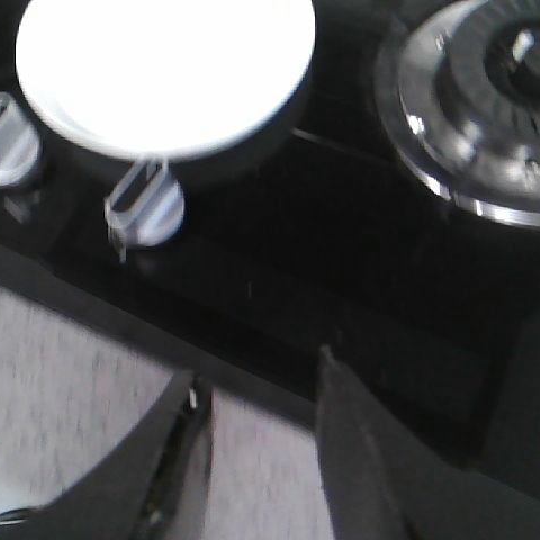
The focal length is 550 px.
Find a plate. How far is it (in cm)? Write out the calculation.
Pixel: (135, 79)
Endpoints: (19, 79), (302, 79)
Apparent size = 302 - 19 = 283 px
Actual size ≈ 17.2 cm
Depth = focal length × actual size / apparent size = 550 × 17.2 / 283 = 33.4 cm
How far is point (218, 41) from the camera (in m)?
0.362
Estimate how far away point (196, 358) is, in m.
0.285
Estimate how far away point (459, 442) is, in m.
0.260
